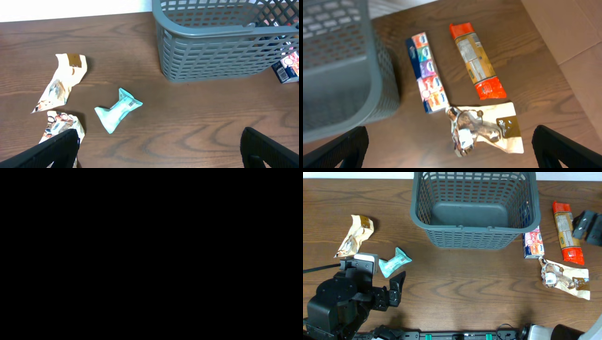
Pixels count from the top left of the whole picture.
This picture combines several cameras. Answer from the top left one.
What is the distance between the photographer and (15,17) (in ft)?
2.051

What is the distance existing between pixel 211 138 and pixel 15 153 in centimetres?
54.8

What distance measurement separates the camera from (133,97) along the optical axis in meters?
0.494

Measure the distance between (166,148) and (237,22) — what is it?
0.524 meters

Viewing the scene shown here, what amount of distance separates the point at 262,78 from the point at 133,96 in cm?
46.7

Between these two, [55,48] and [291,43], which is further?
[55,48]

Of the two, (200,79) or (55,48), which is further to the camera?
(55,48)

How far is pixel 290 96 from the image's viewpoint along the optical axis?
0.515m

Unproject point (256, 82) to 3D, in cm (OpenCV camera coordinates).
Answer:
(37.6, -0.8, 53.6)

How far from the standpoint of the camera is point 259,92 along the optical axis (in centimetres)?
51.7

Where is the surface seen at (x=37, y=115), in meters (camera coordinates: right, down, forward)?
(-0.343, 0.096, 0.457)

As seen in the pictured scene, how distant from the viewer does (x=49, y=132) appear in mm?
425

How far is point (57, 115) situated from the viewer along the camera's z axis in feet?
1.435

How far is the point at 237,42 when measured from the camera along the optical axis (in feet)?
1.035

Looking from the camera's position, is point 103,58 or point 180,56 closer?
point 180,56

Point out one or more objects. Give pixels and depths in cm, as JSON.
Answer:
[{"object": "little teal packet", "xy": [118, 110], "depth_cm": 43.3}]

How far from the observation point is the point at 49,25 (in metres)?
0.631

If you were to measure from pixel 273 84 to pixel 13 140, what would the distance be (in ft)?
2.770
